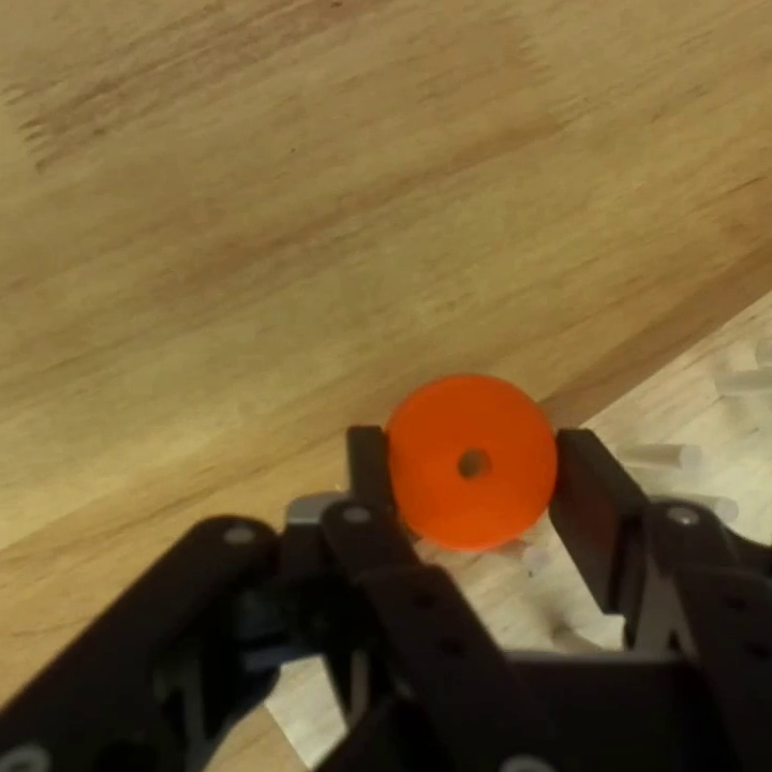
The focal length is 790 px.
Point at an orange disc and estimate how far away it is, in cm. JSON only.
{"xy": [473, 505], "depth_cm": 16.2}
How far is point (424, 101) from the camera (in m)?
0.209
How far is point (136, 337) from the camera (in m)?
0.194
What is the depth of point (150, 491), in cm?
19.2
